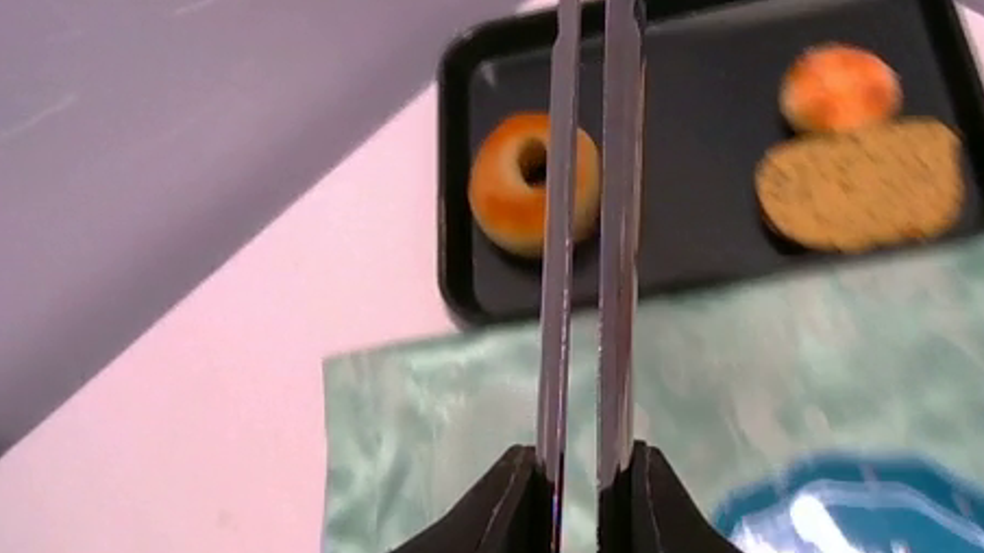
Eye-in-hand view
Is the round bun located at (x=841, y=88) too wide to fit between gripper fingers that open to 4 inches? No.
In the image, to move the green cloth located at (x=941, y=353) to the round bun located at (x=841, y=88), is the direction down or up? Up.
To get the blue plate located at (x=878, y=538) to the round bun located at (x=841, y=88), which way does it have to go in the frame: down or up? Up.
